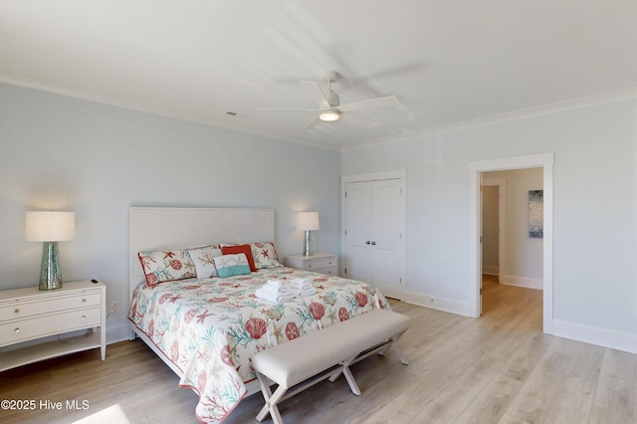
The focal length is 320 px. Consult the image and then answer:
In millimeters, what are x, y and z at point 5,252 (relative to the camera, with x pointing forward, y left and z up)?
(2910, 2842, -366)

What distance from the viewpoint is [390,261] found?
206 inches

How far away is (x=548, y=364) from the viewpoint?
9.64 ft

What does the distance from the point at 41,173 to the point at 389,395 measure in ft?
12.2

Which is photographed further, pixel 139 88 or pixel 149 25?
pixel 139 88

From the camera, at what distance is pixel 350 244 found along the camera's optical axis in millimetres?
5836

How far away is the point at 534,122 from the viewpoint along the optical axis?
3.80 meters

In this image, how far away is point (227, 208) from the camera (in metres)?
4.36

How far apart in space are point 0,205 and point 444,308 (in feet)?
16.9

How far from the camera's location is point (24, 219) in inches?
118

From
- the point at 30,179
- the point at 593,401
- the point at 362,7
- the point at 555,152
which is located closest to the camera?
the point at 362,7

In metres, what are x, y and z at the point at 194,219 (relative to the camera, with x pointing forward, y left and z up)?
(4.00, 1.55, -0.09)

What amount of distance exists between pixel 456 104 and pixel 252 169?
2808mm

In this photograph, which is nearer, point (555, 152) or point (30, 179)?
point (30, 179)

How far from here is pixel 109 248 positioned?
3451 millimetres

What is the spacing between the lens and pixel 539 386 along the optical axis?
8.43ft

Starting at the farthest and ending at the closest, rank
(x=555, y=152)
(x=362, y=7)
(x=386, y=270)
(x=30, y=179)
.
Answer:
1. (x=386, y=270)
2. (x=555, y=152)
3. (x=30, y=179)
4. (x=362, y=7)

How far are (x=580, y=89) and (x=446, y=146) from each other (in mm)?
1643

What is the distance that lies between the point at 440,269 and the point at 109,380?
4063 mm

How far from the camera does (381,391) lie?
2516 mm

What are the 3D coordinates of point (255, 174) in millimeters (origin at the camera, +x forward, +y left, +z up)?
(4727, 932, 550)

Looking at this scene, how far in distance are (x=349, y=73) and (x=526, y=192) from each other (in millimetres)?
5024

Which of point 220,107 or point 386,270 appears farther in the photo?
point 386,270
